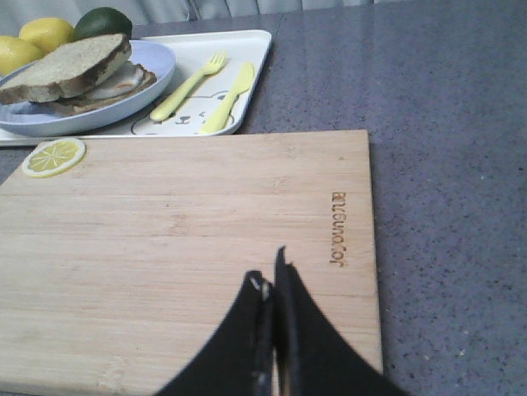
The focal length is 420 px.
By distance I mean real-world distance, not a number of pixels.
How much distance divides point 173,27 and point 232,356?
0.715 metres

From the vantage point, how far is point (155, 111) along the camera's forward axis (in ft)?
1.516

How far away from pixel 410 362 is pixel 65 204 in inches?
11.11

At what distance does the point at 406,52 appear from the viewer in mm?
510

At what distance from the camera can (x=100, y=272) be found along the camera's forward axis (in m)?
0.291

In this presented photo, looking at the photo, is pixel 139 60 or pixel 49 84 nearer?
pixel 49 84

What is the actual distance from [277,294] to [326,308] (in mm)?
158

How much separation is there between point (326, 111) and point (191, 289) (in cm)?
24.7

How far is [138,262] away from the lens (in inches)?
11.52

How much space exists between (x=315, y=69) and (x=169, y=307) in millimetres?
355

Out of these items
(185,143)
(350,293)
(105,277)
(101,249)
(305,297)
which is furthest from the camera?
(185,143)

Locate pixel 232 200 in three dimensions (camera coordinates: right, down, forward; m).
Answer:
(-0.024, 0.002, 0.327)

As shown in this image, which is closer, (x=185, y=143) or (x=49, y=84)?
(x=185, y=143)

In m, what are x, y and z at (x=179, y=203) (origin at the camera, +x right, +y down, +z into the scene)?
(-0.066, 0.005, 0.332)

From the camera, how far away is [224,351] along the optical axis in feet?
0.250

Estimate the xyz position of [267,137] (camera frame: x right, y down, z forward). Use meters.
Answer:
(0.004, -0.055, 0.384)

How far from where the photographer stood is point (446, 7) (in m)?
0.598

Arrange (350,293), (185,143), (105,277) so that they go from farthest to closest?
(185,143) → (105,277) → (350,293)

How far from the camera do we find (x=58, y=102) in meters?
0.460

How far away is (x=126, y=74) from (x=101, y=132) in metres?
0.070

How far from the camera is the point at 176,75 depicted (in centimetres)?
54.4

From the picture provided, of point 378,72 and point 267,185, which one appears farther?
point 378,72

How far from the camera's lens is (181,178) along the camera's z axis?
0.357 meters
